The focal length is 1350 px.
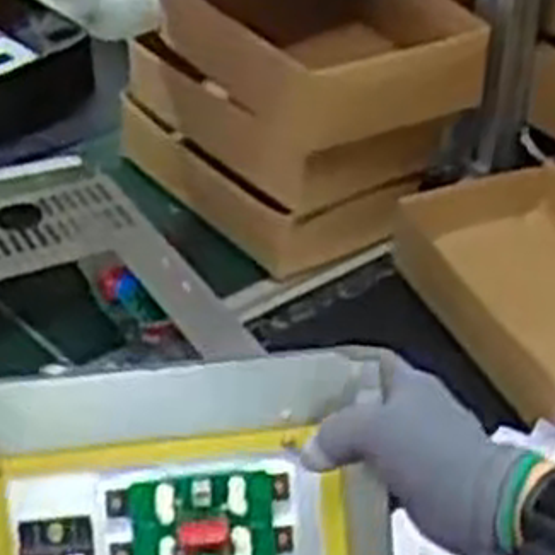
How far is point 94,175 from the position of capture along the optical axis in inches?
44.04

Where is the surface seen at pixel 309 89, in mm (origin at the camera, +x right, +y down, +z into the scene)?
(24, -138, 1006)

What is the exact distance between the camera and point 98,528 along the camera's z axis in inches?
28.78

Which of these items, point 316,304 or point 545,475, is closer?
point 545,475

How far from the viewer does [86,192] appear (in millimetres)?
1099

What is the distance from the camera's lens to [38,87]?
49.45 inches

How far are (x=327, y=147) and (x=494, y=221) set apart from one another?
169 mm

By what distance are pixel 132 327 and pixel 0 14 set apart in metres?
0.511

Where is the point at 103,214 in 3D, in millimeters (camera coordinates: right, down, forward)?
(-136, -49, 1064)

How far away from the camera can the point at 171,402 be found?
71.7cm

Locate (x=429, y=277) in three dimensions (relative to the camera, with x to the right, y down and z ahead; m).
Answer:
(0.123, 0.000, 1.098)

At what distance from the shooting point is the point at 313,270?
1127mm

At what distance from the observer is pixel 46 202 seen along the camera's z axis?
1.085 metres

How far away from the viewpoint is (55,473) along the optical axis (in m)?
0.724

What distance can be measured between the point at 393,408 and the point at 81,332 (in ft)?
1.355

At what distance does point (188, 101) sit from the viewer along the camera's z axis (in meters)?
1.181

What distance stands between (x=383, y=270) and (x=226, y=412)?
1.380 feet

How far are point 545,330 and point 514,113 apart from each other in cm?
19.1

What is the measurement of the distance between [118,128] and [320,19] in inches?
8.57
